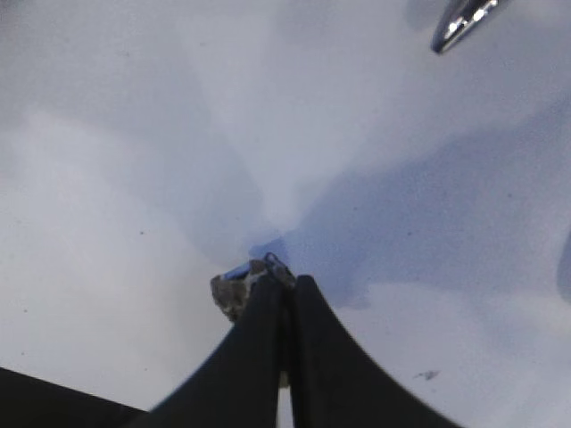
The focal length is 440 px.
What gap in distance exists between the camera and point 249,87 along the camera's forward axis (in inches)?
4.39

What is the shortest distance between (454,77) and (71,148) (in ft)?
0.339

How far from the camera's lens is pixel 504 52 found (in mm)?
104

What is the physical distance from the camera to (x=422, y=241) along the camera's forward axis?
0.437 ft

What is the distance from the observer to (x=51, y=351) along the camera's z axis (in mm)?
167

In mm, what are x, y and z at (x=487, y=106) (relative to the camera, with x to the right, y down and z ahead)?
(51, -23, 111)

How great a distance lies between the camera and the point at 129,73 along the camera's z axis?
0.366ft

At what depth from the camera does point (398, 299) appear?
146mm

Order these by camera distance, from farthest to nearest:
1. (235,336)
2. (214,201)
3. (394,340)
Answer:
(394,340) > (214,201) > (235,336)

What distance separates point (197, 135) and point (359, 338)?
3.60 inches

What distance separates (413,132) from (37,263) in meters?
0.126

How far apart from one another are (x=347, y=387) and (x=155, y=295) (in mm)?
98

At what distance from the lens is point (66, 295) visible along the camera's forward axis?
152mm

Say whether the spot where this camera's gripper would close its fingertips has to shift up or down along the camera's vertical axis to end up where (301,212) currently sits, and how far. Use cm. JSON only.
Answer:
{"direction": "up", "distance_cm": 2.1}

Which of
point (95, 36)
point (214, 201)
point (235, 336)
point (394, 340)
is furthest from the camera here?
point (394, 340)

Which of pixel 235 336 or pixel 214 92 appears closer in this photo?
pixel 235 336

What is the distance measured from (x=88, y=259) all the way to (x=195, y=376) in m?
0.086

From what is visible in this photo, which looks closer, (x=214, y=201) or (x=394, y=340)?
(x=214, y=201)

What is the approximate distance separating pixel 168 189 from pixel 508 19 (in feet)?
0.320

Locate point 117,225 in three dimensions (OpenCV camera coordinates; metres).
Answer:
(-0.052, 0.009, 0.136)

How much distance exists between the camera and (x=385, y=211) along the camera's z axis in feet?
0.422

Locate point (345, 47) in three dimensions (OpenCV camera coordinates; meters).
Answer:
(0.014, -0.036, 0.105)

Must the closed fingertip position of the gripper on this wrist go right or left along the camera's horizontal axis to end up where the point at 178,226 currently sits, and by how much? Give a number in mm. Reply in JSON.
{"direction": "left", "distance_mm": 32}

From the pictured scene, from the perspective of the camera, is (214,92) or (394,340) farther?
(394,340)

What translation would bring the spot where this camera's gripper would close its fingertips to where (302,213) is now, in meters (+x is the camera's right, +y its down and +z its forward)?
(0.006, -0.021, 0.009)

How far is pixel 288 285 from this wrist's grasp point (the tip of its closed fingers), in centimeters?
1.1

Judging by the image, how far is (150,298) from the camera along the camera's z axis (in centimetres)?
15.1
